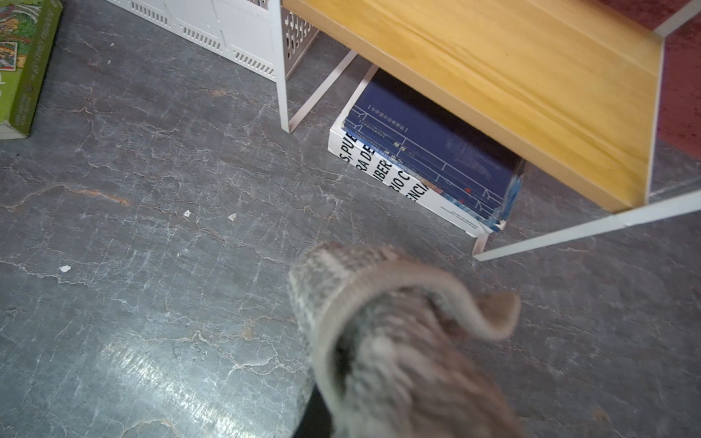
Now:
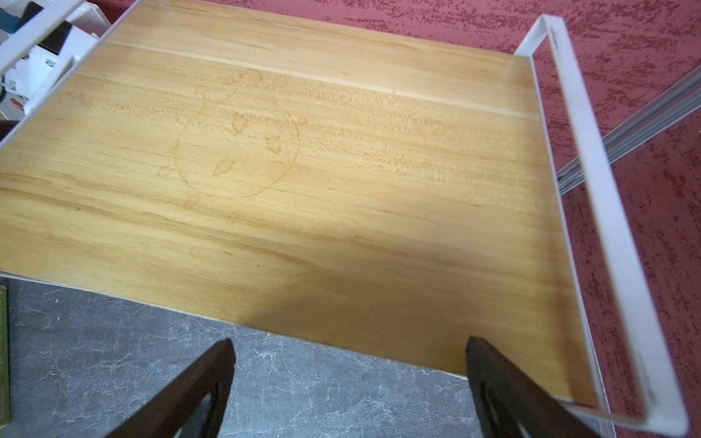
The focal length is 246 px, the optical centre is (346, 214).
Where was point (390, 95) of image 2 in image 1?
out of view
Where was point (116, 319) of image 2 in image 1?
[172, 90]
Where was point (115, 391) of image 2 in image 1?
[151, 158]
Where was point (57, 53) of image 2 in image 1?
out of view
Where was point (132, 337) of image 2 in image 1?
[184, 115]
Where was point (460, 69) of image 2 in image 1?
out of view
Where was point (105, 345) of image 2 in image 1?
[153, 109]
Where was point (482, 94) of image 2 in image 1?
out of view
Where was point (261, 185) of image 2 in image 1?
out of view
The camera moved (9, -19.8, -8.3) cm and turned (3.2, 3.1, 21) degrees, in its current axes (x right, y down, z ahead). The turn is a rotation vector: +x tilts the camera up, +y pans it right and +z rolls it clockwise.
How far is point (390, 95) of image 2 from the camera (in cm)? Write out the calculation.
Same point in image 1: out of view, so can't triangulate
Estimated depth ~ 15.6 cm
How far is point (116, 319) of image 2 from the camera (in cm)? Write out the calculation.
Same point in image 1: (172, 90)
Lens distortion: small, but non-square pixels can throw off triangulation
Estimated depth ~ 39.6 cm
